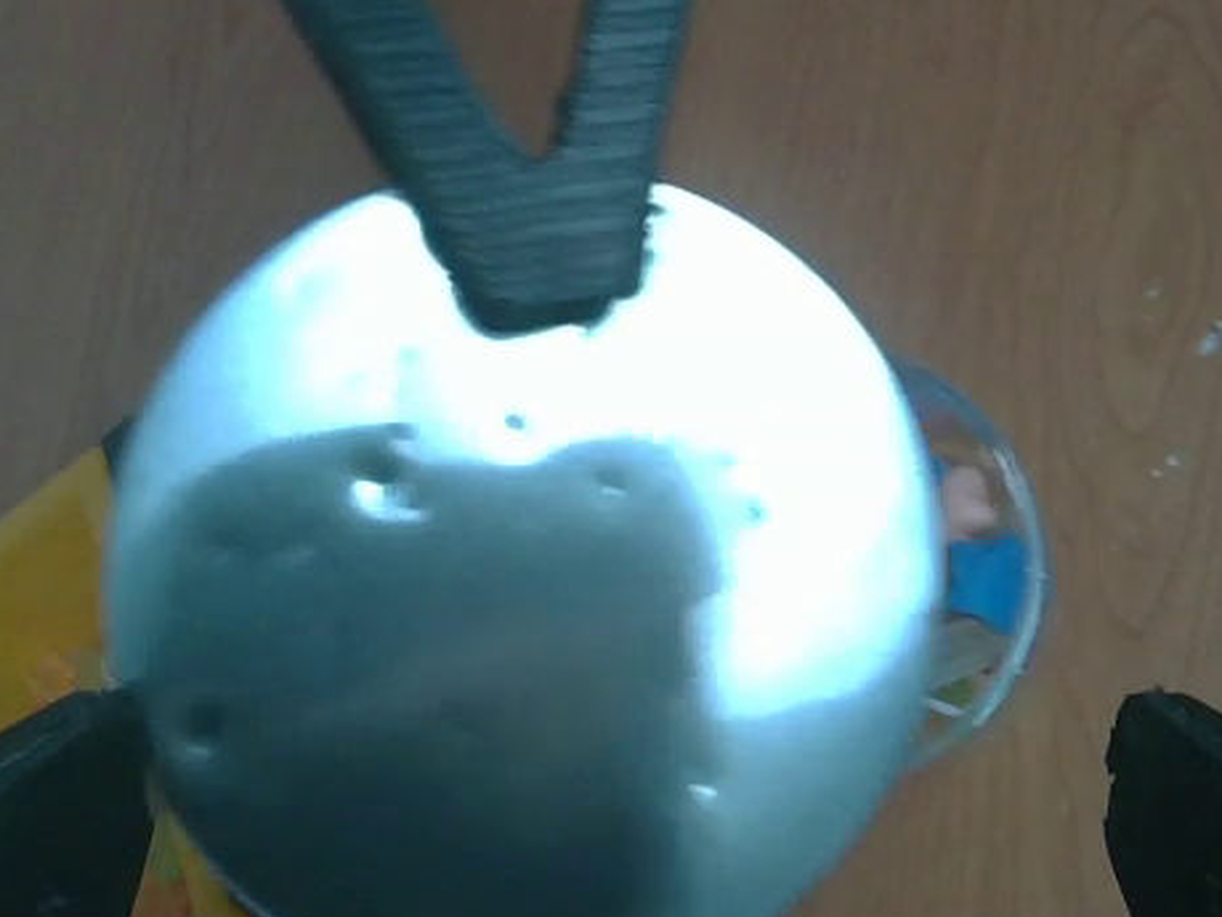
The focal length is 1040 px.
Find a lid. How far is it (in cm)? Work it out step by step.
Location: (516, 644)
Edge pixels: (107, 607), (938, 584)
Size in the image = sqrt((938 - 107)^2 + (607 - 584)^2) = 831 px
Real size: about 8.0 cm
Depth = focal length * real size / size in the image = 1040 * 8.0 / 831 = 10.0 cm
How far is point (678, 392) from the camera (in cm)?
10.3
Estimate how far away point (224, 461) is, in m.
0.100
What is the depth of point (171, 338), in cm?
42.2
